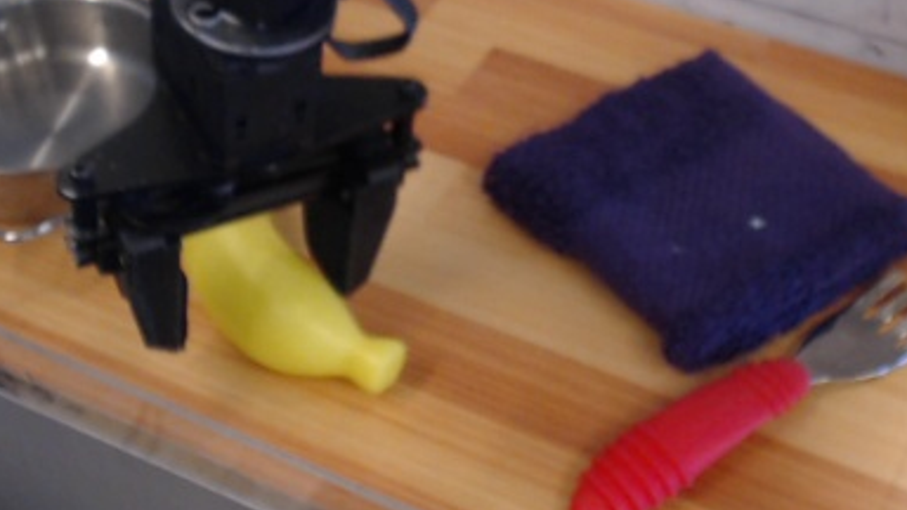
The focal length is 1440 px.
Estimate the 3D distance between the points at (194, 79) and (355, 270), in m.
0.087
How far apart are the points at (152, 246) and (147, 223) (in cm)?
0.7
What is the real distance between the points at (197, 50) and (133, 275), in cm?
6.3
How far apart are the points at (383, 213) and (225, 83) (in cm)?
7.8
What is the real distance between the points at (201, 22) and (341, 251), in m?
0.104
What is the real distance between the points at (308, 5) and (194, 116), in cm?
5.0
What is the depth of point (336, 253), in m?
0.426
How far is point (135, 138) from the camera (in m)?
0.371
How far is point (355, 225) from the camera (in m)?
0.406
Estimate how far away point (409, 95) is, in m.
0.398
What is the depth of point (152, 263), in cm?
37.2
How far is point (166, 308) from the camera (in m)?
0.388
